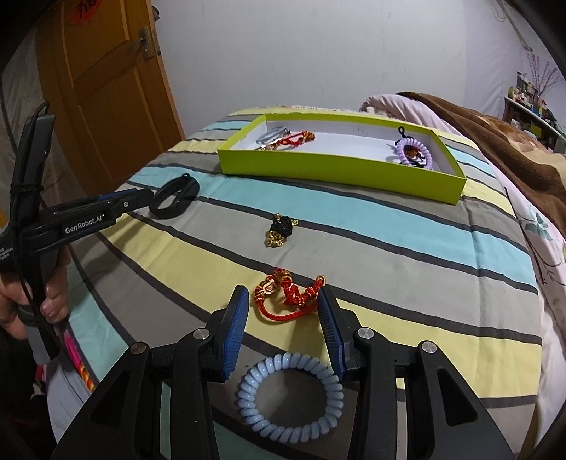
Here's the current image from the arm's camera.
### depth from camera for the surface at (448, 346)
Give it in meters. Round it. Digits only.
0.10

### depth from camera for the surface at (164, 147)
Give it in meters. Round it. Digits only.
0.96

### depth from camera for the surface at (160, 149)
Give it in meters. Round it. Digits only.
0.97

